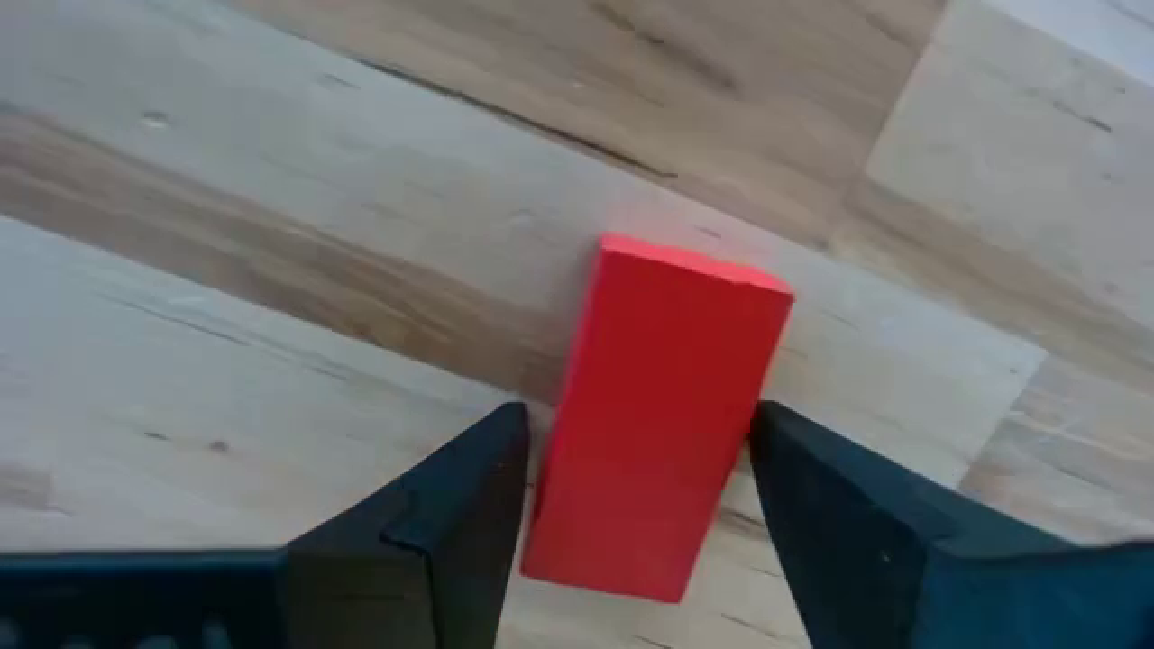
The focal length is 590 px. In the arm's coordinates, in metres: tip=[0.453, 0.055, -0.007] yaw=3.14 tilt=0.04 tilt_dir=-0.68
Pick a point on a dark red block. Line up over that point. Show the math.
Dark red block: pixel (666, 419)
Spot straight below the gripper: (645, 425)
Gap right in the image ≈ 0.001 m
Gap up in the image ≈ 0.011 m
Image right, in the arm's axes = (cos(yaw), sin(yaw)) = (cos(3.14), sin(3.14)) = (-1.000, 0.002)
Image up, in the arm's axes = (-sin(yaw), cos(yaw)) = (-0.002, -1.000)
Move = gap right × image right + gap up × image up = 0.001 × (-1.000, 0.002) + 0.011 × (-0.002, -1.000) = (-0.001, -0.011) m
New position = tip + move = (0.453, 0.055) + (-0.001, -0.011) = (0.452, 0.044) m
Length of the move = √((-0.001)² + (-0.011)²) = 0.011 m
Lined up already (within 0.02 m)? 0.011 < 0.02, so yes
